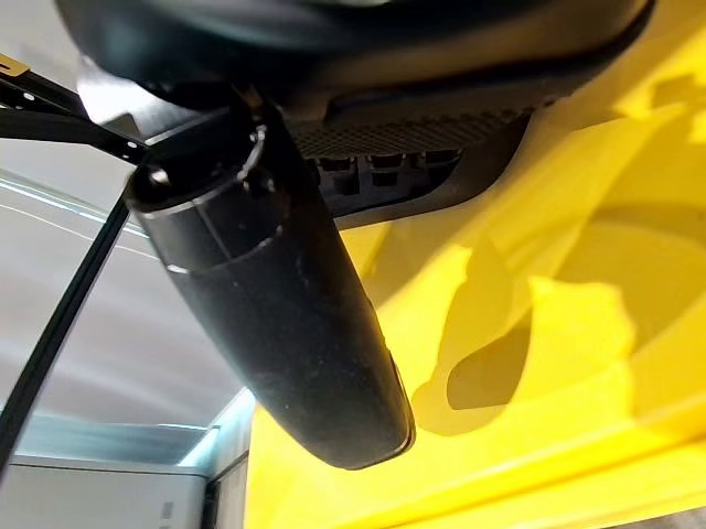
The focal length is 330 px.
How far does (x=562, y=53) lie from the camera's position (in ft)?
0.138

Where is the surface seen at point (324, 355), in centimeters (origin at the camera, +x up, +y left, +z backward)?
(-1.6, 0.5, -6.4)

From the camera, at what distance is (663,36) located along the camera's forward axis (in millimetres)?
132

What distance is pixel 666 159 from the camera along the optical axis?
118mm

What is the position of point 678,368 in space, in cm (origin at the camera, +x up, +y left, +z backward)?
(-2.8, -9.8, -9.7)

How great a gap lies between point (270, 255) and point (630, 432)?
0.396 ft

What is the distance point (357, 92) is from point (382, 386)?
59mm

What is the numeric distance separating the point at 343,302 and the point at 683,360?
0.108m

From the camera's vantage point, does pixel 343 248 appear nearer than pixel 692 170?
Yes

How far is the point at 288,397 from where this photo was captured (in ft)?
0.223

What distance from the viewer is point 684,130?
11.6 centimetres

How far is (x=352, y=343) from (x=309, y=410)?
19 millimetres

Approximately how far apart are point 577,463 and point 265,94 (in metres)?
0.137

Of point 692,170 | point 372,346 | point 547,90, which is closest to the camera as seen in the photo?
point 547,90

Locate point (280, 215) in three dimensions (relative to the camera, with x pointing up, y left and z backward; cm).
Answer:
(0.9, 1.1, -5.0)

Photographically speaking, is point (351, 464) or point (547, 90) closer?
point (547, 90)

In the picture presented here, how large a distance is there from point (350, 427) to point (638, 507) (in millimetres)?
89

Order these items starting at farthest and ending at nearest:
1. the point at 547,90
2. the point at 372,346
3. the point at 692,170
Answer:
the point at 692,170
the point at 372,346
the point at 547,90

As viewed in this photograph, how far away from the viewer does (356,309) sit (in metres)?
0.066

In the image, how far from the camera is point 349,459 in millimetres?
84

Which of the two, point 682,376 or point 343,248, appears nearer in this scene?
point 343,248

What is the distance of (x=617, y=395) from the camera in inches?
4.18

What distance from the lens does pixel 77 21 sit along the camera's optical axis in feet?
0.128
